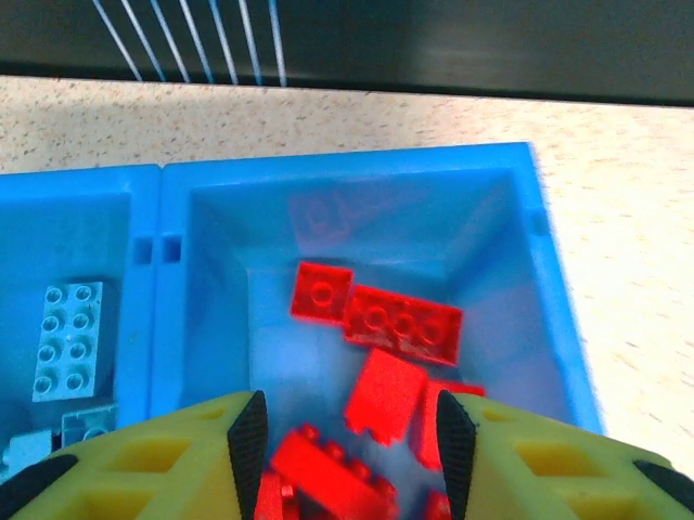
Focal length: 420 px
Depth reading at the shallow blue plastic tray at pixel <552, 291> in cm? Round it. Return JSON.
Answer:
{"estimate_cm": 16}
Guess how far the light blue studded brick at pixel <71, 340> is from the lens. Use cm. Round it. Return JSON.
Answer:
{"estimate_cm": 23}
distance camera the point at <179, 367>
Use cm. Round it. Return JSON.
Answer:
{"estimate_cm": 14}
is the camera less than 7.7 cm away from the point at <370, 156>
Return JSON.
Answer:
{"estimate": false}
